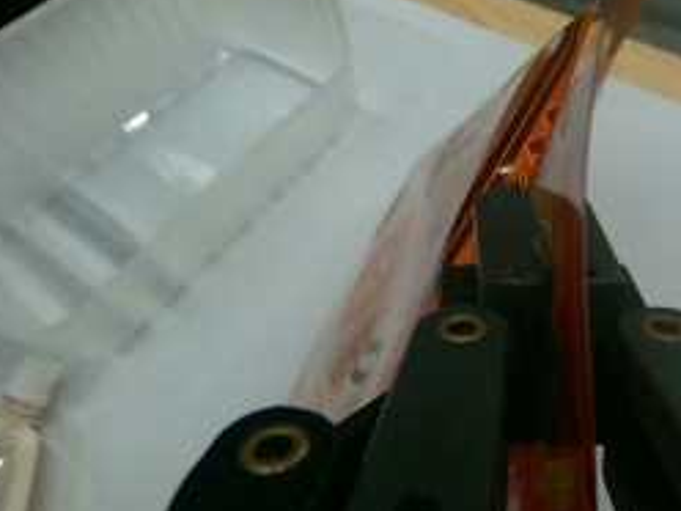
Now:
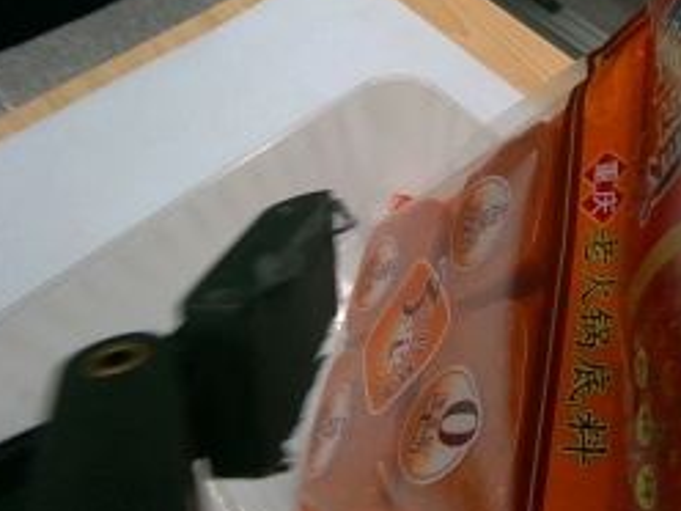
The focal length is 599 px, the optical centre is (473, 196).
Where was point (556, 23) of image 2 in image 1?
hidden
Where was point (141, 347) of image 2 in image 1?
on the gripper
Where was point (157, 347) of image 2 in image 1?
on the gripper
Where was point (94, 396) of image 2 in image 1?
on the gripper
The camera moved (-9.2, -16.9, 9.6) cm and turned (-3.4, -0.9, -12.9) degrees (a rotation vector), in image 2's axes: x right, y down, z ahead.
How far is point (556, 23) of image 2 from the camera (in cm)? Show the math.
Match in image 1: hidden, so can't triangulate
Estimated depth ≈ 136.3 cm
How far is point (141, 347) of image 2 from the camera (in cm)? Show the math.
Match in image 1: it moves with the camera, so can't triangulate
Estimated depth ≈ 6.6 cm
